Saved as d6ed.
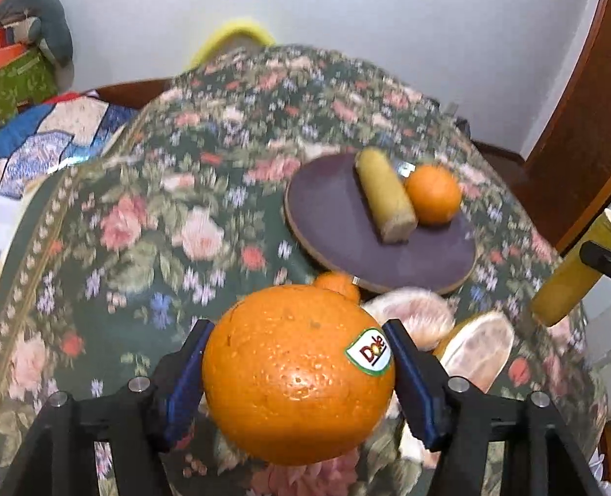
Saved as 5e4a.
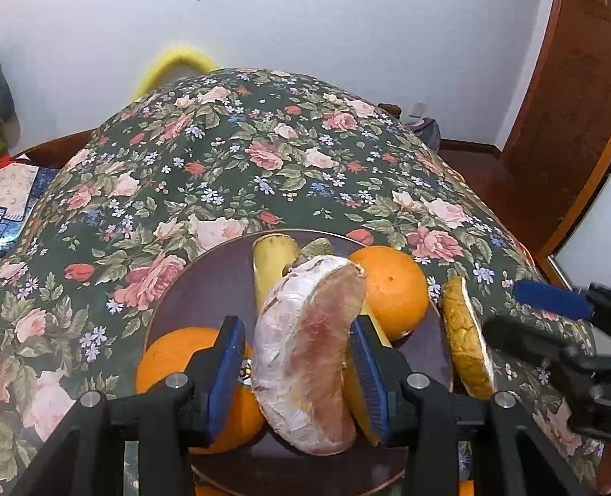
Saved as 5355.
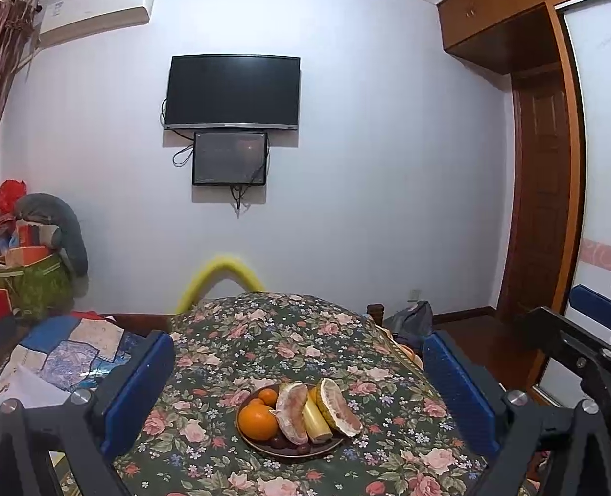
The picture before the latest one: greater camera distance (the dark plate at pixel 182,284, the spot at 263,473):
dark plate at pixel 182,284
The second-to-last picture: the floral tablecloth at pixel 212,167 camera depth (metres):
0.329
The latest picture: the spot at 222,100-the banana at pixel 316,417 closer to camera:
banana at pixel 316,417
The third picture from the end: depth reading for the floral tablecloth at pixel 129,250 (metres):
0.200
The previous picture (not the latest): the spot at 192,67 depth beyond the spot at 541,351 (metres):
0.953
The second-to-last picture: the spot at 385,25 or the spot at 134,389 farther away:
spot at 385,25
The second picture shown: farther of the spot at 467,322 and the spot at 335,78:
spot at 335,78
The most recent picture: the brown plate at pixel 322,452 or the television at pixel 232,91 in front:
brown plate
